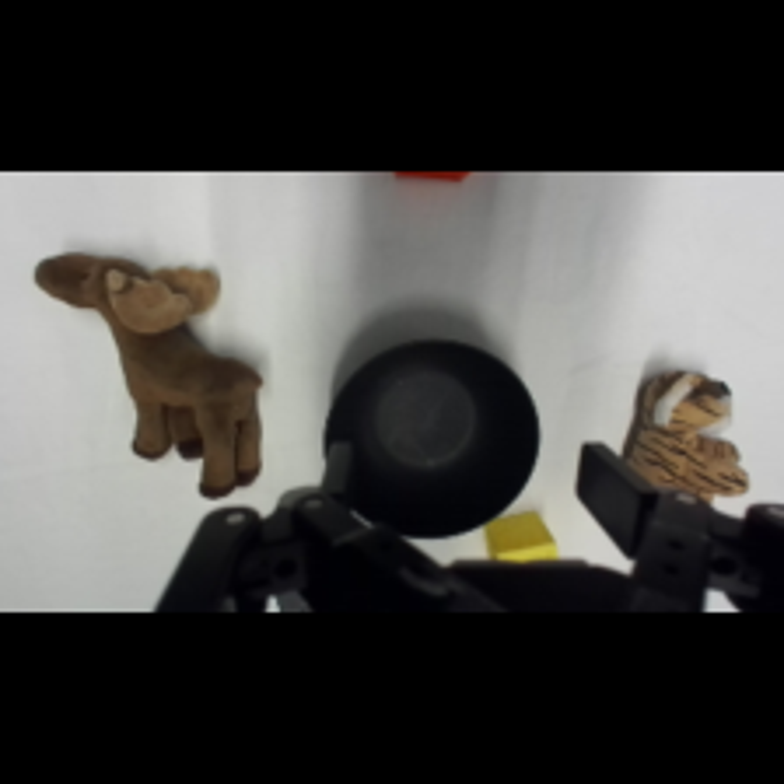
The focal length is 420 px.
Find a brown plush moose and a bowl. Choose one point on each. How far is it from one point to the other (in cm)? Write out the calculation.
Brown plush moose: at (173, 365), depth ≈ 33.5 cm
Bowl: at (432, 435), depth ≈ 40.4 cm
Gap in the image plane ≈ 22.0 cm
Depth gap = 40.4 - 33.5 = 6.9 cm
Total distance = sqrt(gap in the image plane^2 + depth gap^2) = sqrt(22.0^2 + 6.9^2) = 23.1 cm
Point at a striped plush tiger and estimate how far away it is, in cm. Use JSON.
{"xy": [687, 439], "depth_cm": 36.5}
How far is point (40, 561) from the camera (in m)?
0.444
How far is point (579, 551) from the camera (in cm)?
45.3
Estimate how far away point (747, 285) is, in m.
0.374
